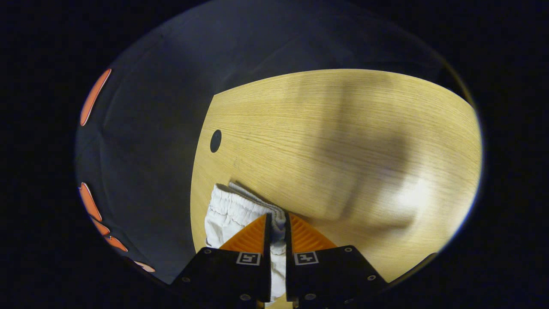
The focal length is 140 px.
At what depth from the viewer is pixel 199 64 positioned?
27.5 centimetres

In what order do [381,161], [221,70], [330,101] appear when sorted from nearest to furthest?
[381,161] → [330,101] → [221,70]

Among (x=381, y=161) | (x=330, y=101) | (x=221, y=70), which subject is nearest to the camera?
(x=381, y=161)

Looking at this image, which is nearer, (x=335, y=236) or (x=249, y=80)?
(x=335, y=236)

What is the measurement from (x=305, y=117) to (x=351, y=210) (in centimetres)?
13.0

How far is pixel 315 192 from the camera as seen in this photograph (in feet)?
0.45

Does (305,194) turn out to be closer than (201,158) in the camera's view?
Yes

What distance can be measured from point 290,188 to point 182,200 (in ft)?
1.40

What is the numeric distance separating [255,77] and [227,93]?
5.59 inches

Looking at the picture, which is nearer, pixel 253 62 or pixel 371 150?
pixel 371 150

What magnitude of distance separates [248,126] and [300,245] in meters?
0.21

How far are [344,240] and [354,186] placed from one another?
6.8 centimetres

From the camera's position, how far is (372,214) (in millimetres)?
95

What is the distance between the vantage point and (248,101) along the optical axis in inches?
9.60

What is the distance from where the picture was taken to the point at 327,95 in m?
0.14

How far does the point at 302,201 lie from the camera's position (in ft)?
0.48

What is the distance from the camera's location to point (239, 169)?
22.4 centimetres

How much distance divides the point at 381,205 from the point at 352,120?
0.10m

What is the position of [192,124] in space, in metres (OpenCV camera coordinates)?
(-0.254, -0.117, 0.356)

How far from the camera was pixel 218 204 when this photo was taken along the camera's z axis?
0.626ft

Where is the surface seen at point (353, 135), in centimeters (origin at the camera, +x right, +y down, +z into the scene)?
(7.8, -2.6, 12.0)

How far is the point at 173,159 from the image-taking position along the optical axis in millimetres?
332

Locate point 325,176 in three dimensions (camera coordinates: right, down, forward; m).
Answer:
(0.052, 0.022, 0.134)
